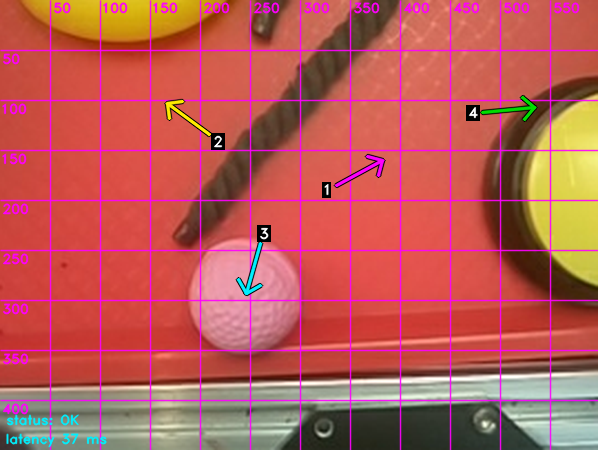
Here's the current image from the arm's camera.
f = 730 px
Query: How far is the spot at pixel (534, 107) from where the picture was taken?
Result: The depth is 275mm.
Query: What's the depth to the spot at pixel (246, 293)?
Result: 259mm from the camera.
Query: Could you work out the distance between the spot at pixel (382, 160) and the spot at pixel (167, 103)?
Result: 88mm
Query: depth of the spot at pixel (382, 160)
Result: It's 290mm away.
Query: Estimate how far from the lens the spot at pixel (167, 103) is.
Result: I'd estimate 292mm.
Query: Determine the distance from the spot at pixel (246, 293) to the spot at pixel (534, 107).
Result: Roughly 130mm in a straight line.
